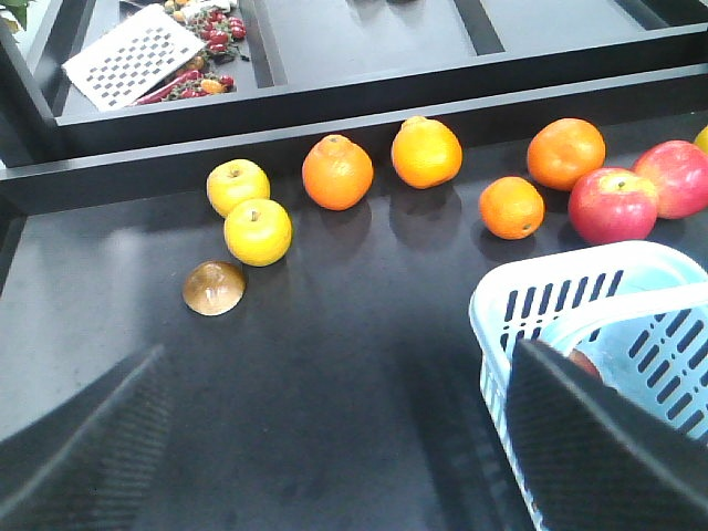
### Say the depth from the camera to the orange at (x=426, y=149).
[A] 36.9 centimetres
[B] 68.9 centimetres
B

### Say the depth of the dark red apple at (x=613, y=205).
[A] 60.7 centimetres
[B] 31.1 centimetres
A

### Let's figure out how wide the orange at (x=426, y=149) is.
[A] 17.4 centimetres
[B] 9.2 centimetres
B

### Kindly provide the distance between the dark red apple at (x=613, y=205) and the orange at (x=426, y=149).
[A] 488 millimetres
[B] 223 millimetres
B

